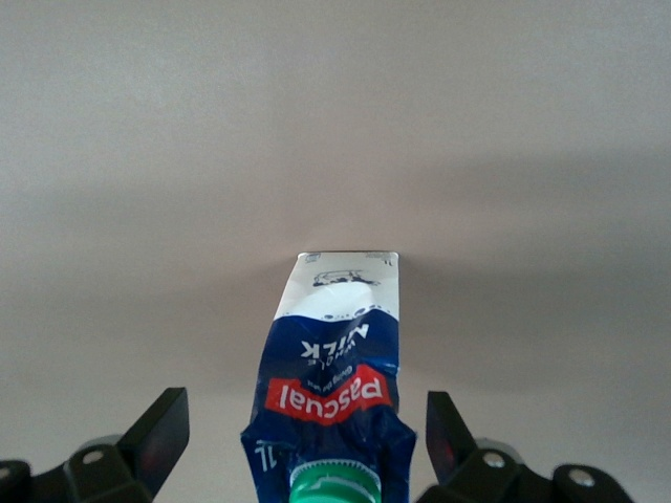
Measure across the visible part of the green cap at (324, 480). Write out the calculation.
Real size ≈ 2.9 cm
Edge pixels: (290, 480), (379, 480)
Size in the image = 379 - 290 = 89 px
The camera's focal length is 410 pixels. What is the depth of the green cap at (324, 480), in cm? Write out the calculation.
Distance = focal length × real size / size in the image = 410 × 2.9 / 89 = 13.4 cm
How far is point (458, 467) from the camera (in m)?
0.113
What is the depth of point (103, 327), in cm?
34.7
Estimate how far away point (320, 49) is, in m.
0.261
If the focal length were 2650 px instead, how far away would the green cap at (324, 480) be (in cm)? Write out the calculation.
Distance = focal length × real size / size in the image = 2650 × 2.9 / 89 = 86.3 cm
